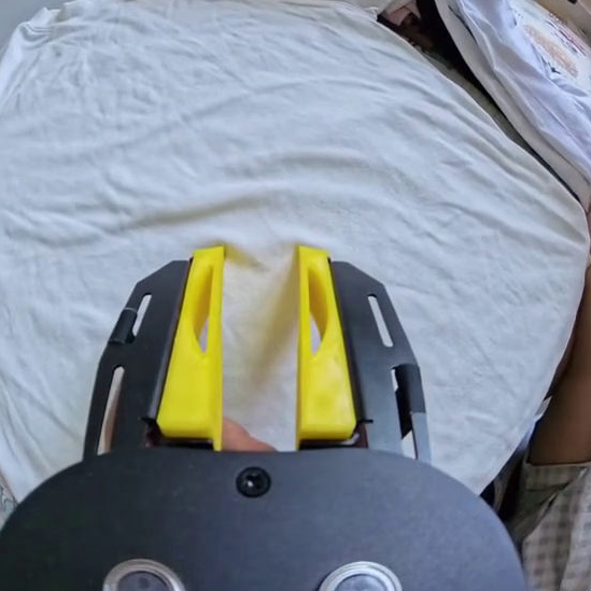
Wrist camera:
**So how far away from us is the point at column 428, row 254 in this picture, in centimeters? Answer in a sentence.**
It's roughly 26.3 cm from the lens.

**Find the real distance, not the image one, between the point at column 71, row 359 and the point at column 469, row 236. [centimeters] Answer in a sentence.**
They're about 38.0 cm apart.

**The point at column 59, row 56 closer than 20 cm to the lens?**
Nope.

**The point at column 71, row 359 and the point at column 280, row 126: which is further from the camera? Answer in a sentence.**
That would be the point at column 280, row 126.

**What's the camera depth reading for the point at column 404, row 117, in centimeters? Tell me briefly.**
Roughly 29.4 cm from the viewpoint.

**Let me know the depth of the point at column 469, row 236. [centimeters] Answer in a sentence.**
I'd say 27.4 cm.

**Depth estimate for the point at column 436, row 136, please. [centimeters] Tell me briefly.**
Roughly 29.7 cm.

